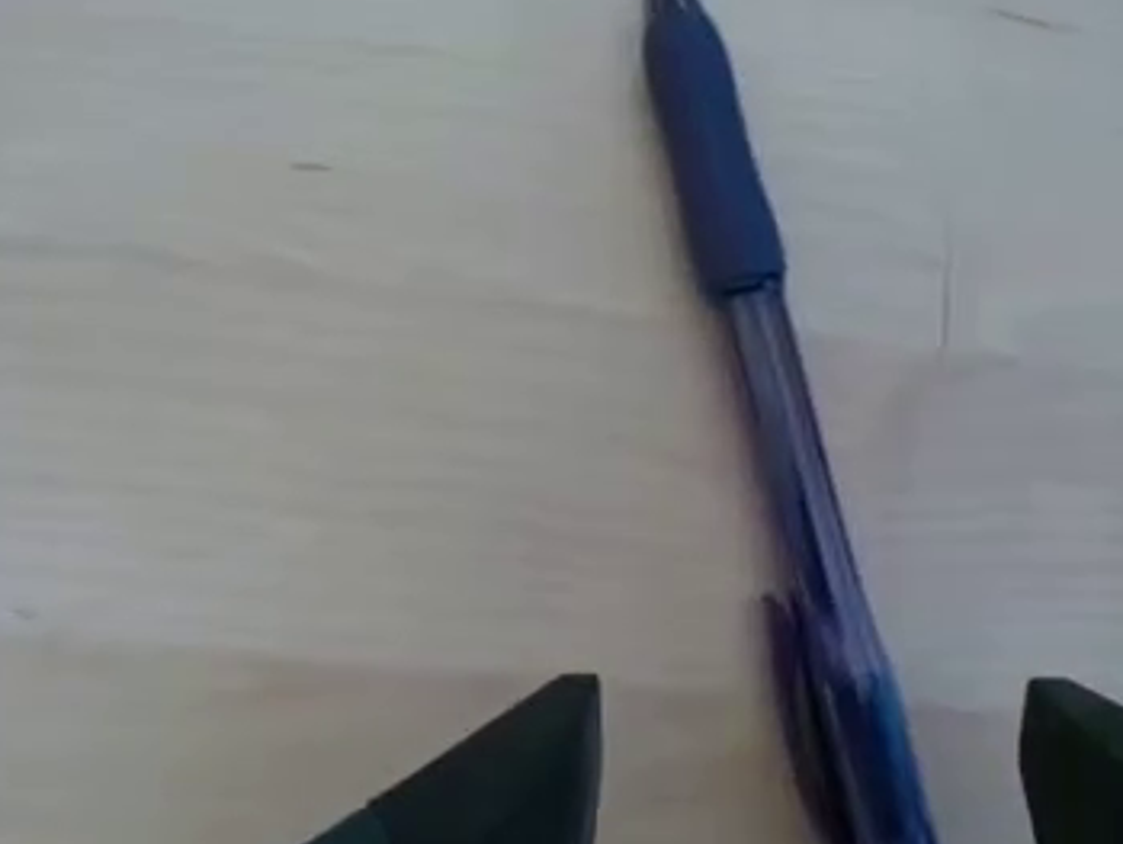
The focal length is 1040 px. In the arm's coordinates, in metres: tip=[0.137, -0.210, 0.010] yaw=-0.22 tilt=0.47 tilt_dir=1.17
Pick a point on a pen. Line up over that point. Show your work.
Pen: at (829, 662)
Going straight down, the gripper lands at: (784, 726)
Offset right in the image ≈ 0.005 m
Offset up in the image ≈ 0.008 m
Image right, in the arm's axes = (cos(yaw), sin(yaw)) = (cos(-0.22), sin(-0.22)) = (0.976, -0.218)
Image up, in the arm's axes = (-sin(yaw), cos(yaw)) = (0.218, 0.976)
Move = offset right × image right + offset up × image up = 0.005 × (0.976, -0.218) + 0.008 × (0.218, 0.976) = (0.007, 0.007) m
Target = tip + move = (0.137, -0.210) + (0.007, 0.007) = (0.144, -0.203) m
Distance to move = √(0.007² + 0.007²) = 0.010 m
Lined up to begin with (within 0.02 m)? 0.010 < 0.02, so yes
